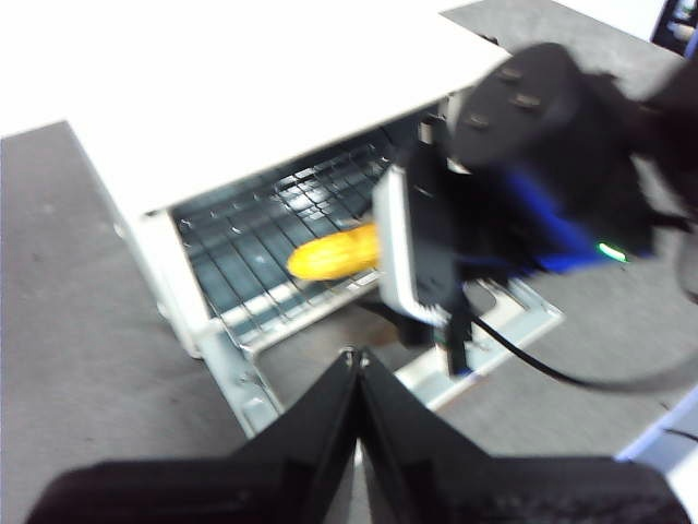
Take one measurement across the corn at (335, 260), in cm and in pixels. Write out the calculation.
True size ≈ 3.9 cm
Edges: (327, 234), (341, 277)
Size in pixels = √((341 - 327)² + (277 - 234)²) = 45 px
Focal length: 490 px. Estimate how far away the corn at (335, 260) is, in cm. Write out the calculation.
Distance = focal length × true size / size in pixels = 490 × 3.9 / 45 = 42.5 cm
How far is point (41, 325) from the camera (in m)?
0.494
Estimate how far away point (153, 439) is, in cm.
42.0
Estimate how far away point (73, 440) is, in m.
0.418
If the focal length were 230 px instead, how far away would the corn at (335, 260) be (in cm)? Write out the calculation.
Distance = focal length × true size / size in pixels = 230 × 3.9 / 45 = 19.9 cm
